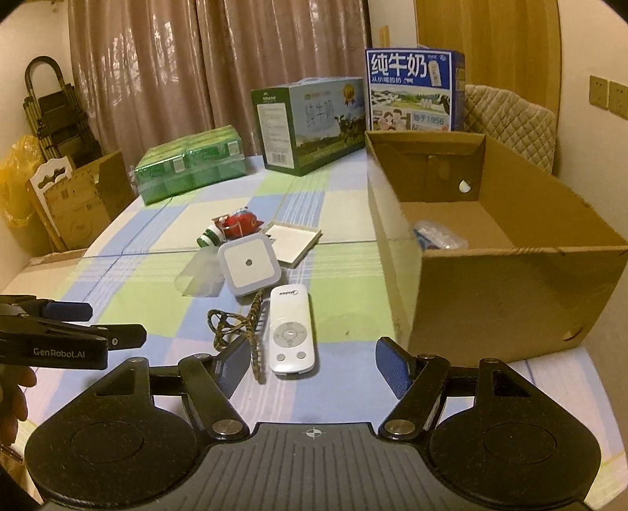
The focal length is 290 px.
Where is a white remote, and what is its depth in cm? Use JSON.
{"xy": [291, 346], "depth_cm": 25.9}
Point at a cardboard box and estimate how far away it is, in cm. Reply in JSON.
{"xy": [537, 274], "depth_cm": 15.7}
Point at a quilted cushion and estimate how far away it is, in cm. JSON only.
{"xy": [500, 114], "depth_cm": 58.8}
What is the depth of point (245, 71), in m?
1.25
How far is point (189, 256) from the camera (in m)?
0.43
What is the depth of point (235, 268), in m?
0.33
